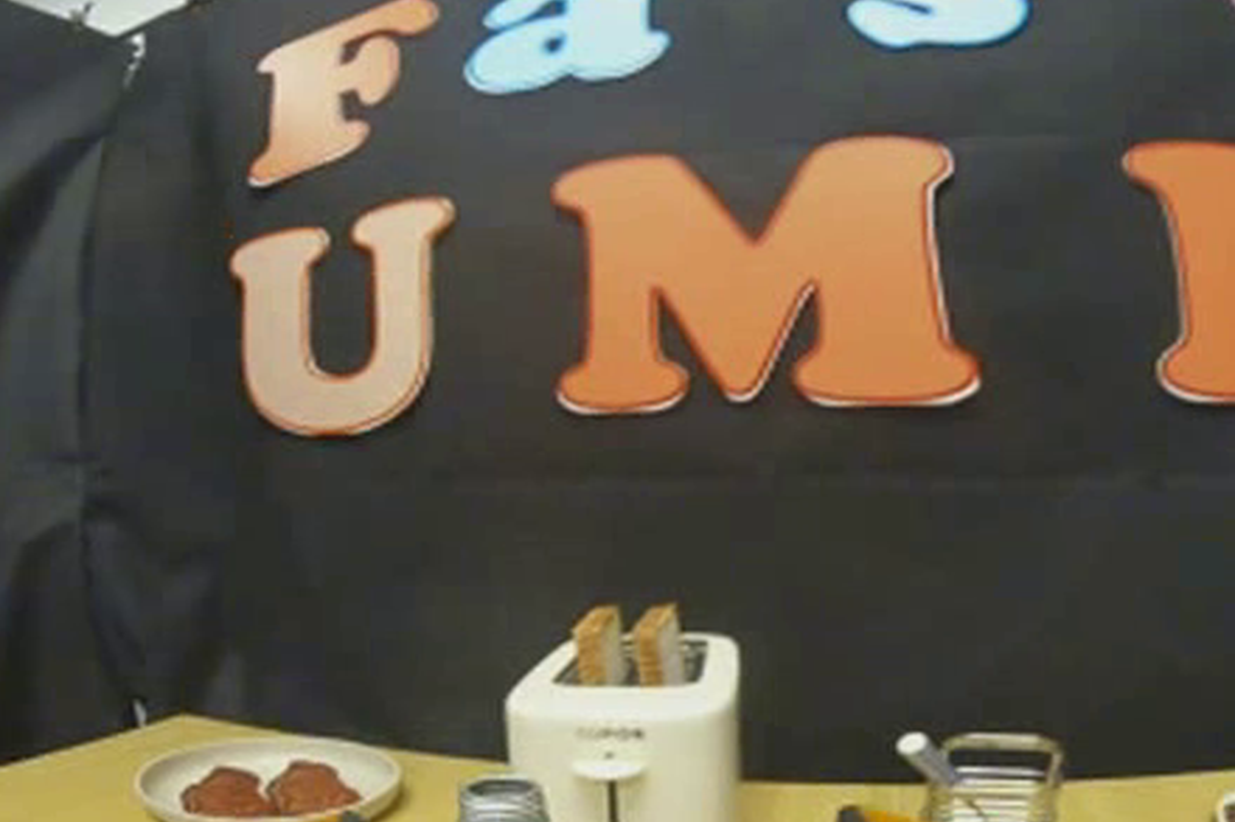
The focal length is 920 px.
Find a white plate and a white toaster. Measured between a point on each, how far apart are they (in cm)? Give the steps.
White plate: at (169, 772), depth ≈ 69.2 cm
White toaster: at (618, 744), depth ≈ 46.1 cm
Difference in the image plane ≈ 38.3 cm
Depth difference = 69.2 − 46.1 = 23.1 cm
Total distance = √(difference in the image plane² + depth difference²) = √(38.3² + 23.1²) = 44.7 cm
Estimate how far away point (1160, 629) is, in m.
0.65
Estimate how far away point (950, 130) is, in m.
0.69
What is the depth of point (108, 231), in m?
1.05
